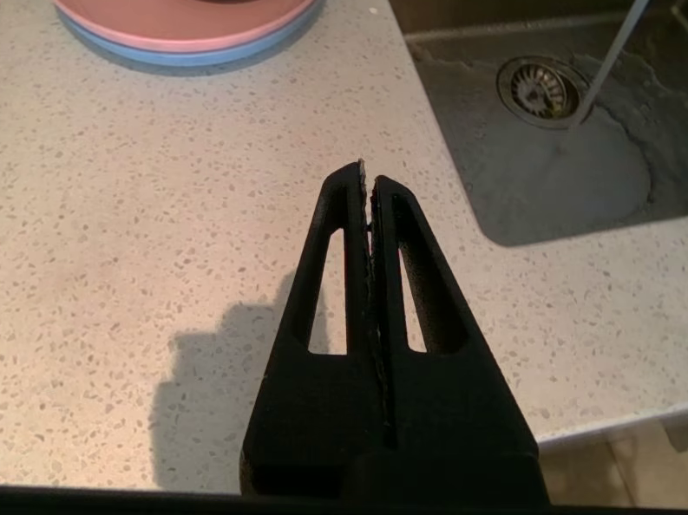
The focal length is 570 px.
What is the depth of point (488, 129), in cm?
62.2
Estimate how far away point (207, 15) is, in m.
0.361
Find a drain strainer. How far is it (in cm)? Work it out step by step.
Position in the image: (543, 84)
Opposite edges: (498, 75), (578, 105)
Span in pixels = √((578 − 498)² + (105 − 75)²) = 85 px
Actual span ≈ 9.6 cm
Depth = focal length × actual span ÷ span in pixels = 570 × 9.6 ÷ 85 = 64.4 cm
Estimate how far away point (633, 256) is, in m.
0.293
